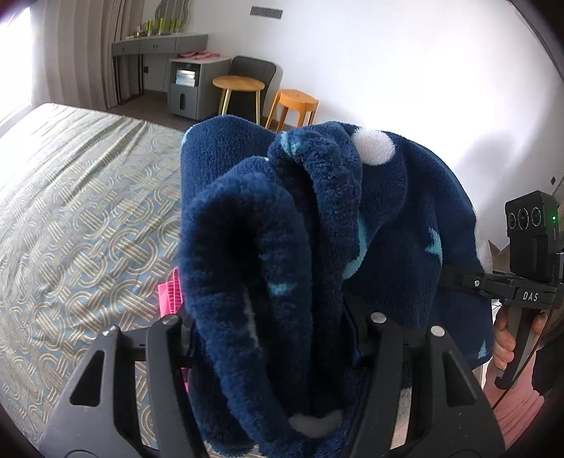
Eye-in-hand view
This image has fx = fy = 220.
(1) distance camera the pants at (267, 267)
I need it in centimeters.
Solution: 7.3 cm
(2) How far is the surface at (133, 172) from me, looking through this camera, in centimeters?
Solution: 34.7 cm
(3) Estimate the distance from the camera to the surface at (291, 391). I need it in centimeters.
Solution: 6.8 cm
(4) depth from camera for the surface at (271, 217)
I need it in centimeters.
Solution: 7.2 cm
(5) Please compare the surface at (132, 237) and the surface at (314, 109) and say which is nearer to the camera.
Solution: the surface at (132, 237)
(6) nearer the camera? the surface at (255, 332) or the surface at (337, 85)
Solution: the surface at (255, 332)
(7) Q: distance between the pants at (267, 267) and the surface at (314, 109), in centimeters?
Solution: 143.4 cm
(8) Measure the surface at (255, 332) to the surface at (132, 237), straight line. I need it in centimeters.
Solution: 28.6 cm
